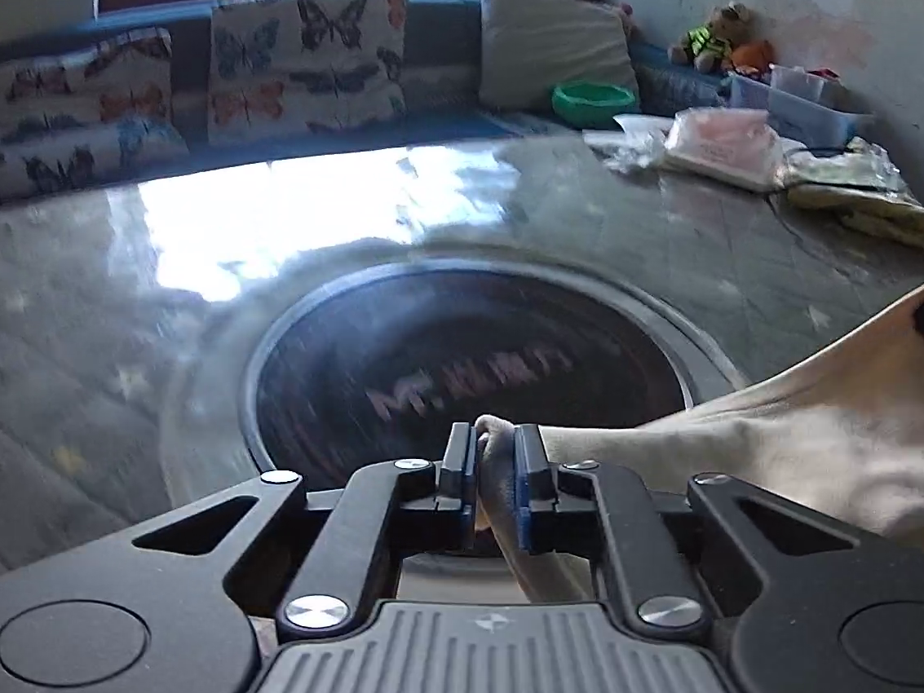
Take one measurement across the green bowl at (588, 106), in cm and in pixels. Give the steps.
Physical size ≈ 26.8 cm
Edges: (552, 105), (638, 105)
Size in the image = 638 - 552 = 86 px
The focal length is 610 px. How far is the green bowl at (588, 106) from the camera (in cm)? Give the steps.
Depth = focal length * physical size / size in the image = 610 * 26.8 / 86 = 190.1 cm
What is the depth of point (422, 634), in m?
0.060
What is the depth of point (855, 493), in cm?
22.3
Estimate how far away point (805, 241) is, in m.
0.514
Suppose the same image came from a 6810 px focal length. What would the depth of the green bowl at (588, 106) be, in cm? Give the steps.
Depth = focal length * physical size / size in the image = 6810 * 26.8 / 86 = 2122.2 cm
